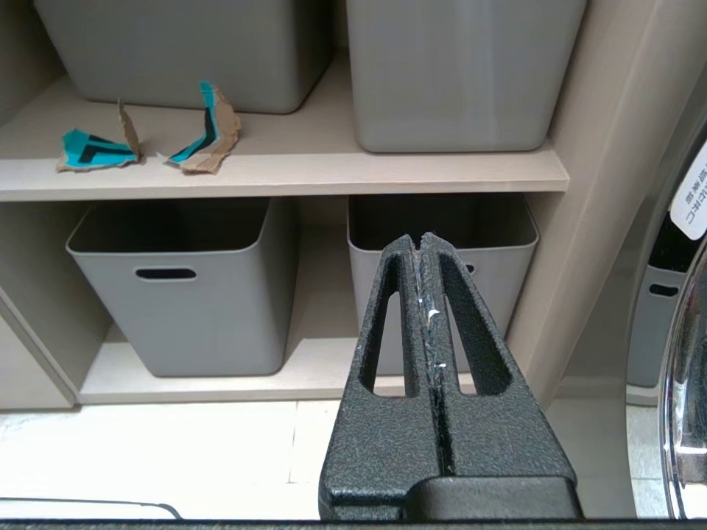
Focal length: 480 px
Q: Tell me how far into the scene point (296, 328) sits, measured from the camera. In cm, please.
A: About 91.1 cm.
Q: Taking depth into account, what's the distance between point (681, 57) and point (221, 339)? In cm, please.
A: About 67.6 cm.
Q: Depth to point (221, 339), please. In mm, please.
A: About 757 mm.
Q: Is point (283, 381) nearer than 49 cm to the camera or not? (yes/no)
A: No.
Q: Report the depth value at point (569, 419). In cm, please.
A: About 56.7 cm.
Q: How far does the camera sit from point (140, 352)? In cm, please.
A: About 77.9 cm.
